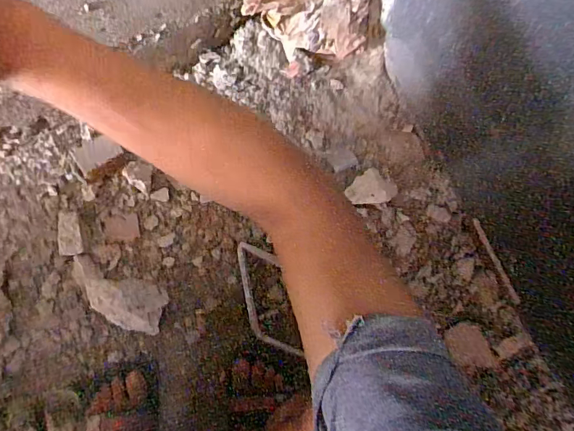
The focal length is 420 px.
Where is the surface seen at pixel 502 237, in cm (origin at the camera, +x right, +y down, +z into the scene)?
(33.2, 3.4, 64.4)

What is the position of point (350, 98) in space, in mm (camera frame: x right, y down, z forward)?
(107, -197, 702)

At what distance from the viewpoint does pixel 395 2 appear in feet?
1.966

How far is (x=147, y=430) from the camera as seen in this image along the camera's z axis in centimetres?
61.6

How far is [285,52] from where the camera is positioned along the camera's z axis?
0.659 meters

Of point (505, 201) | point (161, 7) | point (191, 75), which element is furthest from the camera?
point (191, 75)

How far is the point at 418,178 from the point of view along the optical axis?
27.14 inches

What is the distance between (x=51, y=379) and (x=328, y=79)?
62.6 centimetres

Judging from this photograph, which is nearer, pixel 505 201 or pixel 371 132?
pixel 505 201

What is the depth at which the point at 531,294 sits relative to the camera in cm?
64.3

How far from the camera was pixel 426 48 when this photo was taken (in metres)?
0.597

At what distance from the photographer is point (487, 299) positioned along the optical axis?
68.3 centimetres

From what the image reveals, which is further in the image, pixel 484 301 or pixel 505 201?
pixel 484 301

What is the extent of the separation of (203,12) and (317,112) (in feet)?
0.805

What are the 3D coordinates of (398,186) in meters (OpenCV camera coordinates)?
(0.185, -0.048, 0.692)

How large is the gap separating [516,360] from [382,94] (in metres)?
0.488

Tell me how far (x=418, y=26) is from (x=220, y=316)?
0.518 m

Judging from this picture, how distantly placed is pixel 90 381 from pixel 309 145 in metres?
0.494

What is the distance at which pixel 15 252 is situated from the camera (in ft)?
2.039

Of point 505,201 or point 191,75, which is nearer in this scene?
point 505,201

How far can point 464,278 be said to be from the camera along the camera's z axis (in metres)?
0.689

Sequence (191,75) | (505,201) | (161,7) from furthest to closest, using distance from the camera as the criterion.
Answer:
(191,75) > (505,201) > (161,7)

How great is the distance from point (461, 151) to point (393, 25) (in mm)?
217
